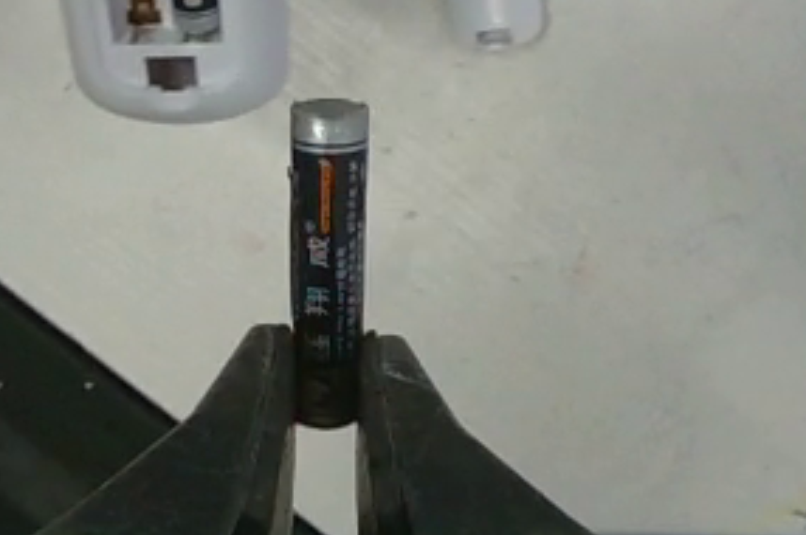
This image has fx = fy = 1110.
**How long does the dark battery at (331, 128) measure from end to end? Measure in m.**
Along its longest axis, the dark battery at (331, 128) measures 0.043 metres.

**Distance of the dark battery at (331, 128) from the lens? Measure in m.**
From the look of it, the dark battery at (331, 128) is 0.133 metres from the camera.

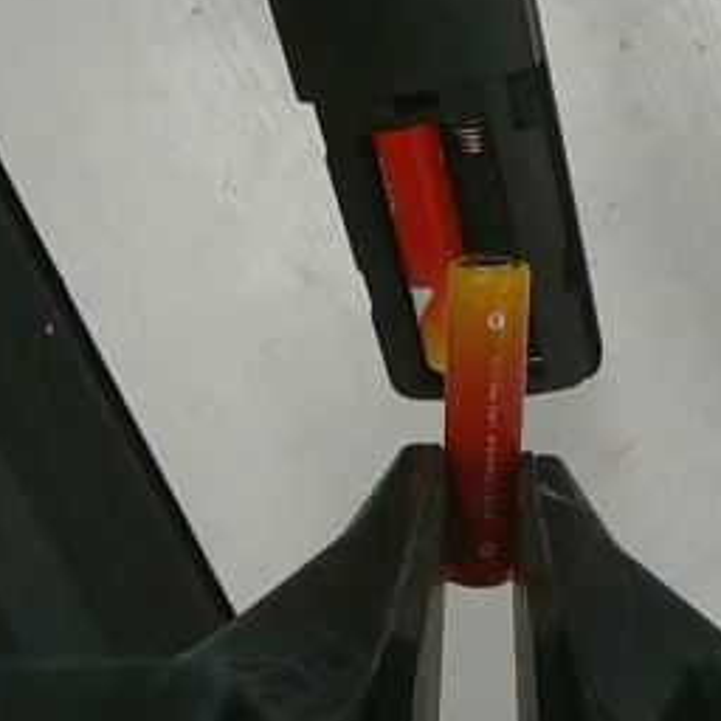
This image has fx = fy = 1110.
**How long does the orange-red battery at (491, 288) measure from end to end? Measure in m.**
Along its longest axis, the orange-red battery at (491, 288) measures 0.042 metres.

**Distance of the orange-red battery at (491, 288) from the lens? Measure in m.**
From the look of it, the orange-red battery at (491, 288) is 0.135 metres from the camera.

